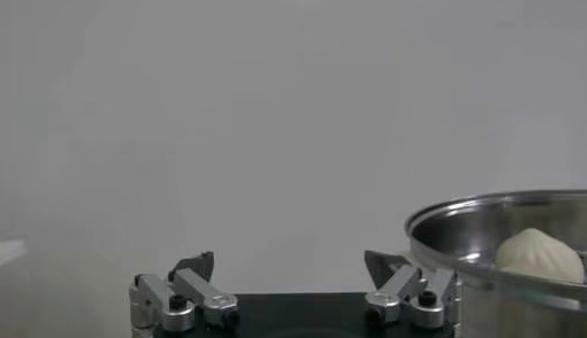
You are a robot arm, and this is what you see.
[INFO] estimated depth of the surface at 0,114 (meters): 0.626
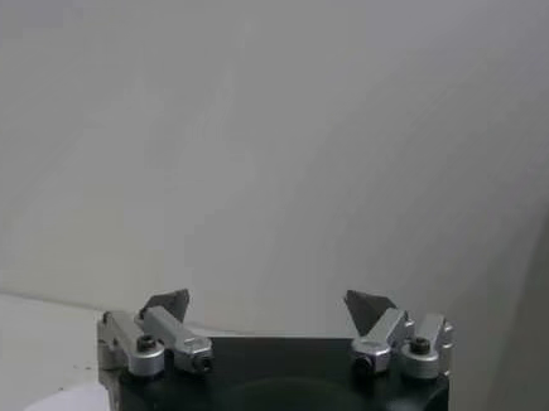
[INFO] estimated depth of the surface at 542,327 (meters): 0.652
